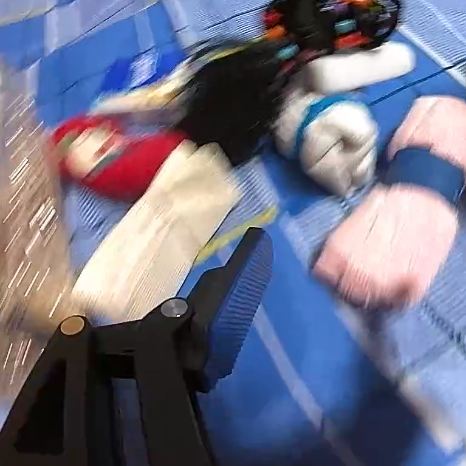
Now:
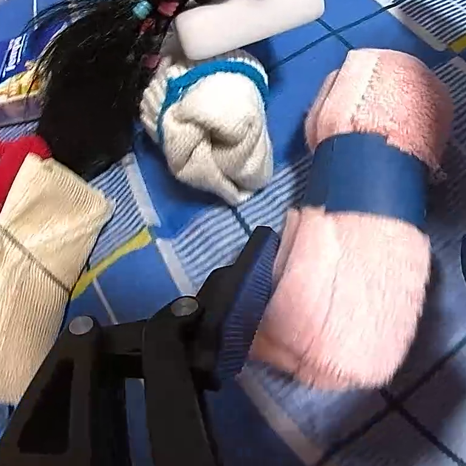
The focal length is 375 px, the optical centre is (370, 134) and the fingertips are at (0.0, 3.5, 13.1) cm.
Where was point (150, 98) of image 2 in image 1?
[288, 116]
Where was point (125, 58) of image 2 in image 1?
[268, 86]
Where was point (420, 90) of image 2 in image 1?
out of view
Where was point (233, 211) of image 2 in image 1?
[339, 201]
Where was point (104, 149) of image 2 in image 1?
[238, 150]
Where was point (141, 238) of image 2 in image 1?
[267, 216]
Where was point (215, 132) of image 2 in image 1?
[346, 140]
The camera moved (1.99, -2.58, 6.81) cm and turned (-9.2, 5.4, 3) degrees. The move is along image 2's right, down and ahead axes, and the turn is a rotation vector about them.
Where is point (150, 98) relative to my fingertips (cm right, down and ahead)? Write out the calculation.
Match in image 1: (288, 116)
Lens distortion: too large to triangulate
Depth ≈ 12.4 cm
Right of the camera ≈ -8.3 cm
Down from the camera ≈ -1.3 cm
Offset = (right, down, depth) − fingertips = (-8.3, -1.3, 12.4) − (0.0, 3.5, 13.1) = (-8.3, -4.8, -0.7) cm
If I closed now, would that point be between the fingertips? no
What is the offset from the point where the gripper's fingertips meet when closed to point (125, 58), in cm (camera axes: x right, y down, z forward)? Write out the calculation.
Match in image 1: (268, 86)
Lens distortion: too large to triangulate
Depth ≈ 12.3 cm
Right of the camera ≈ -9.7 cm
Down from the camera ≈ -3.0 cm
Offset = (right, down, depth) − fingertips = (-9.7, -3.0, 12.3) − (0.0, 3.5, 13.1) = (-9.7, -6.5, -0.8) cm
If I closed now, would that point be between the fingertips? no
